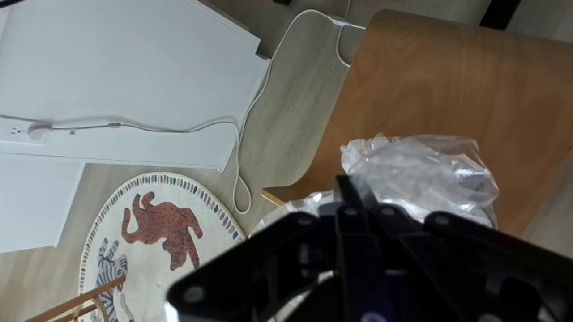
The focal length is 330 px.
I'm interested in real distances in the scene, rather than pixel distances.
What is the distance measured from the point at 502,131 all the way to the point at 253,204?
1.040m

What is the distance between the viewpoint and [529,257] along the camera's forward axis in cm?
9.9

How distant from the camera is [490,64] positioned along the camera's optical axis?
479 mm

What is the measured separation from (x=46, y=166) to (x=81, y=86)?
54.07 inches

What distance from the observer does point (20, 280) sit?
249.2cm

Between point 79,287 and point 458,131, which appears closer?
point 458,131

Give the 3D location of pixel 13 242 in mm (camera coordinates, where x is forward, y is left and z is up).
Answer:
(1996, 1673, -490)

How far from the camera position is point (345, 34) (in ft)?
3.949

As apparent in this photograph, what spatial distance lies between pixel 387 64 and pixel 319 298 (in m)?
0.519

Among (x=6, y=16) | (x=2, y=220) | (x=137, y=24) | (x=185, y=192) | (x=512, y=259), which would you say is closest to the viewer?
(x=512, y=259)

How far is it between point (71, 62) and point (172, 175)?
869 millimetres

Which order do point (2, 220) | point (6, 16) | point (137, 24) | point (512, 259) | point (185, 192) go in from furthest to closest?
point (2, 220) > point (185, 192) > point (137, 24) > point (6, 16) > point (512, 259)

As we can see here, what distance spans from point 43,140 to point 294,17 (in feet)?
3.168

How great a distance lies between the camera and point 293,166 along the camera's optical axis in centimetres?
128.6

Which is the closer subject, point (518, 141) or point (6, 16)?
point (518, 141)

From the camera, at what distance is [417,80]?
0.520 m

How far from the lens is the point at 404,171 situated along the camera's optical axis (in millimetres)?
167

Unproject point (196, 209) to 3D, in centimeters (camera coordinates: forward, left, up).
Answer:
(153.8, 43.2, -22.3)

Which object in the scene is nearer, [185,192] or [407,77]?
[407,77]

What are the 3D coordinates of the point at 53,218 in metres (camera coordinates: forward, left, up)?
(2.116, 1.513, -0.365)

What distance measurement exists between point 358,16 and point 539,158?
914 millimetres

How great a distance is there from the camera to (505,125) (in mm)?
464

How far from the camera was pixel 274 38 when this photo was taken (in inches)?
53.97
